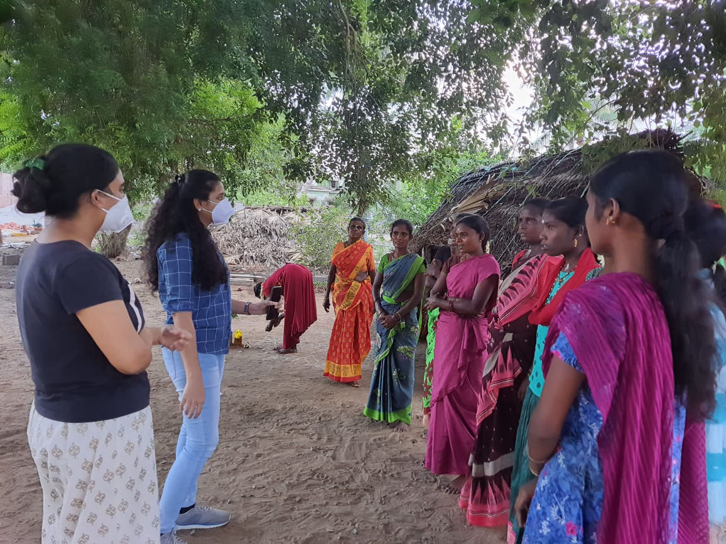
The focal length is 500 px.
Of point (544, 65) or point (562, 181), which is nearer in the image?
point (544, 65)

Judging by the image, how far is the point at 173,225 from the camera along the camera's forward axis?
2363mm

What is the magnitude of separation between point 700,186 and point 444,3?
8.86ft

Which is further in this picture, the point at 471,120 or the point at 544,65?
the point at 471,120

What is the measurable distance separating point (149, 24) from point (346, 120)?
215 centimetres

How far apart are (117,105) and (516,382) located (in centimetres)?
354

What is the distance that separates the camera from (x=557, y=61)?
10.6ft

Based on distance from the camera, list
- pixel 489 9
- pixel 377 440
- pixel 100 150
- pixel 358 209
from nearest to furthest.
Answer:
pixel 100 150 < pixel 489 9 < pixel 377 440 < pixel 358 209

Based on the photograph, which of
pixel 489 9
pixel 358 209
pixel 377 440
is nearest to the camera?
pixel 489 9

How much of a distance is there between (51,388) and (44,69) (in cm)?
291

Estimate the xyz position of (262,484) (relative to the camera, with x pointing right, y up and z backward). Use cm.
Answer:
(-68, -143, -339)

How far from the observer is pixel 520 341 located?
2.71m

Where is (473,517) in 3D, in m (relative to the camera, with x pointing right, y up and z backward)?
(0.64, -1.44, -2.93)

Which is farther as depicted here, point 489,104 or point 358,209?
point 358,209

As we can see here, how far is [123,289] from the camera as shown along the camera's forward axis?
1.67 meters

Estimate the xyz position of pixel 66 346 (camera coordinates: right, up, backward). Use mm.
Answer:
(-913, -230, -1546)

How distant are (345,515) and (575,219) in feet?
7.07

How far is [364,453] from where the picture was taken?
3.96 meters

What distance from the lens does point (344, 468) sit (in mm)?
3684

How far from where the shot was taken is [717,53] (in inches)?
109

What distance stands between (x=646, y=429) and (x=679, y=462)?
211mm

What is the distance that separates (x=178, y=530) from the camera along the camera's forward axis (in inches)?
109

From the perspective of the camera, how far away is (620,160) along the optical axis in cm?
133
